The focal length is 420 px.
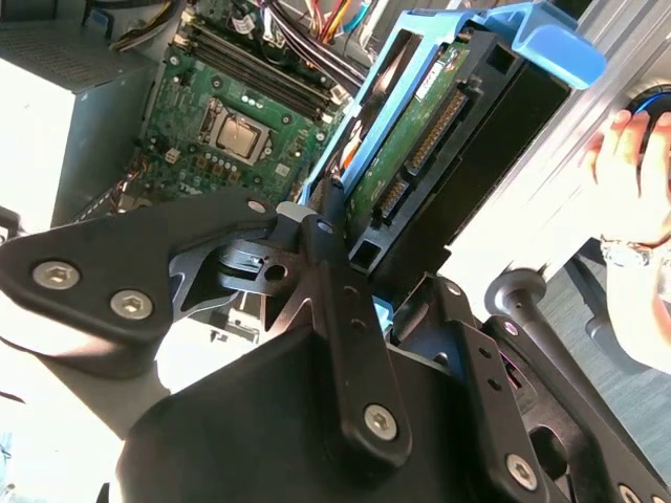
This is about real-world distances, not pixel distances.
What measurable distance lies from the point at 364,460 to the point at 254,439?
1.6 cm

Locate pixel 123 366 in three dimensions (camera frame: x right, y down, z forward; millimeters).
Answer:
(-33, 18, 65)

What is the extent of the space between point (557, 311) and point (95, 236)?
185.3 cm

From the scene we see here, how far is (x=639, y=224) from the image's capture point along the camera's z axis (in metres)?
0.443

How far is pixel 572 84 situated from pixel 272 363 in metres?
0.095

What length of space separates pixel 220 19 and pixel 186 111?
0.311 ft

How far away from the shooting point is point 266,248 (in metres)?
0.108

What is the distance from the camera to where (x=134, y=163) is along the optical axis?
1.467ft

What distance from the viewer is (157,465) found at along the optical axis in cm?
5.2

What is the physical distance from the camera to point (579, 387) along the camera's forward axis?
462mm

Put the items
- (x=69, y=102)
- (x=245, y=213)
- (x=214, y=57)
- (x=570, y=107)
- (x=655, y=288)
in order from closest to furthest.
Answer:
(x=245, y=213) → (x=69, y=102) → (x=214, y=57) → (x=570, y=107) → (x=655, y=288)

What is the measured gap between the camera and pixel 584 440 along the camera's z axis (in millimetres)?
90

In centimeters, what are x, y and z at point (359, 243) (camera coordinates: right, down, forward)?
(0.8, -0.2, 12.9)

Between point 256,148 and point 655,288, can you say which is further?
point 655,288

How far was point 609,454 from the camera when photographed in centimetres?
8.6

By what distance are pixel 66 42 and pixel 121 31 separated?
63 millimetres

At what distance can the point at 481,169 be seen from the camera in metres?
0.115

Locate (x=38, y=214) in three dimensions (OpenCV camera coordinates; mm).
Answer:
(-233, -27, 322)

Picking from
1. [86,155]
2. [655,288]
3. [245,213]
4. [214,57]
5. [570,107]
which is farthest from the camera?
[655,288]

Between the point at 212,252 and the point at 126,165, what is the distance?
408 mm

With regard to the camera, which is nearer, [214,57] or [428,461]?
[428,461]

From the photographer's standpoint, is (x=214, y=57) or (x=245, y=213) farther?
(x=214, y=57)

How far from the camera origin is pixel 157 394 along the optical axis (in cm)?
6.6
